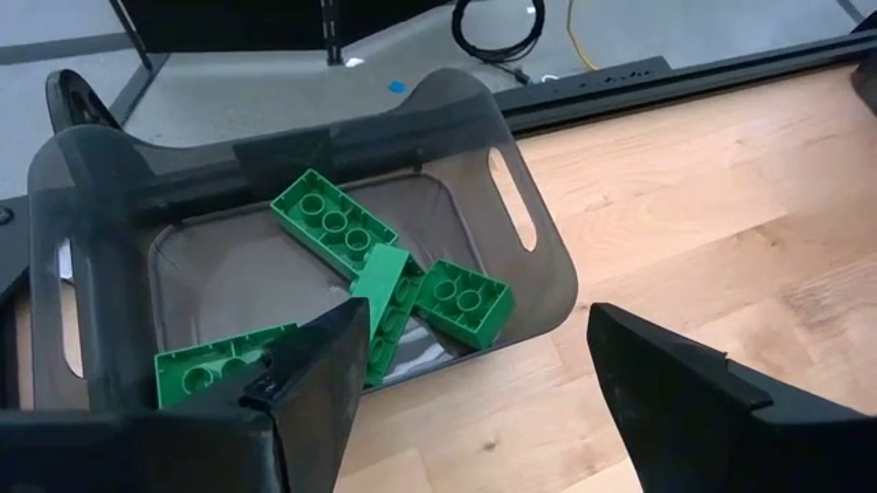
Would the gripper still be short of the grey translucent bin at x=193, y=274 after advancing 0.3 meters in the direction it points?
Answer:
No.
Does the end effector need a leftward or rightward shift to align with the grey translucent bin at x=193, y=274?
Answer:
left
